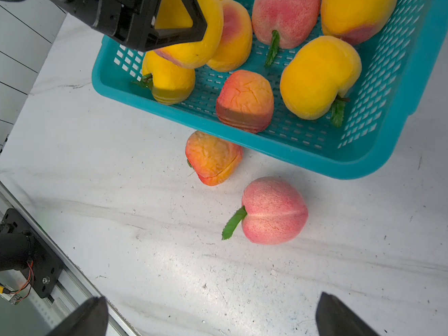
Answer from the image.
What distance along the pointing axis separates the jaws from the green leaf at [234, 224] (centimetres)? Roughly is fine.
Approx. 14 cm.
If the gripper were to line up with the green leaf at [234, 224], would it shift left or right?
Right.
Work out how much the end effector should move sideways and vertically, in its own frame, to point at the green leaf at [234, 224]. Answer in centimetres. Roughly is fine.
2 cm right / 6 cm down.
